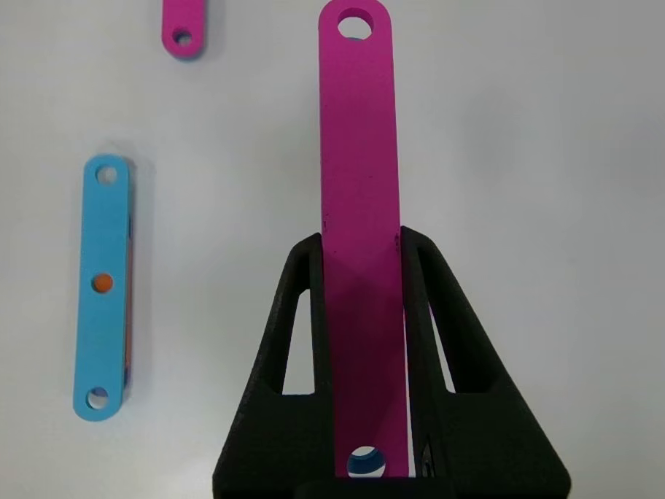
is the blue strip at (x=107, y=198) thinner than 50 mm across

Yes.

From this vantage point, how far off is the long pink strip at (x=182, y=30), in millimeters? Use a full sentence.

In this image, the depth of the long pink strip at (x=182, y=30) is roughly 230 mm.

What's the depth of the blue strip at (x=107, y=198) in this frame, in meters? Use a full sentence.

From where the picture was taken, the blue strip at (x=107, y=198) is about 0.215 m away.

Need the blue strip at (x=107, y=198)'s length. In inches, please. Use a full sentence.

The estimated length of the blue strip at (x=107, y=198) is 4.6 in.

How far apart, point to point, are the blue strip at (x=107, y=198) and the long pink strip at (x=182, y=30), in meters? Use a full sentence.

The segment joining the blue strip at (x=107, y=198) and the long pink strip at (x=182, y=30) has a length of 0.090 m.

